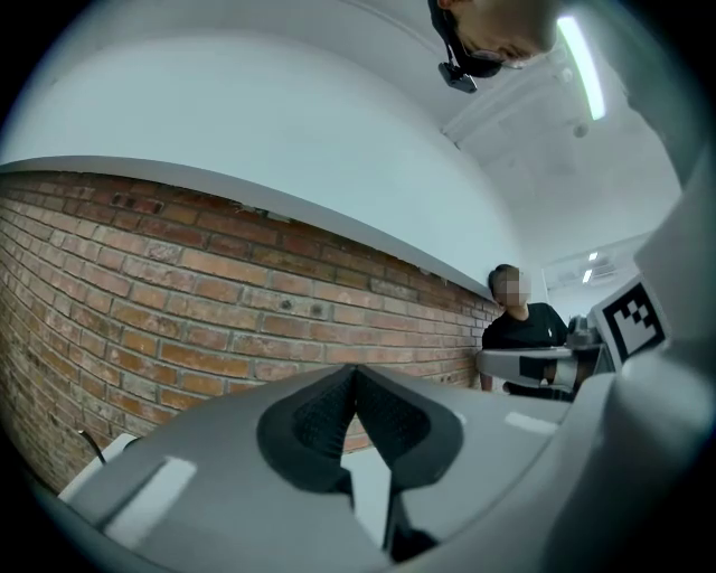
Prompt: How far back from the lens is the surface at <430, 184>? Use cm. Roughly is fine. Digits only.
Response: 66

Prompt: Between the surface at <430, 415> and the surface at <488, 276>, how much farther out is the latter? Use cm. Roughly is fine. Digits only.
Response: 75

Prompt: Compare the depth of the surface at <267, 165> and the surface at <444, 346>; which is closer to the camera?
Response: surface at <267, 165>

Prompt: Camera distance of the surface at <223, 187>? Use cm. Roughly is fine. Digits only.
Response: 30

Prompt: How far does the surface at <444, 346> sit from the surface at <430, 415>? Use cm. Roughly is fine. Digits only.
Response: 79

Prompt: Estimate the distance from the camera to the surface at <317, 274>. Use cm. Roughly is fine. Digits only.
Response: 47

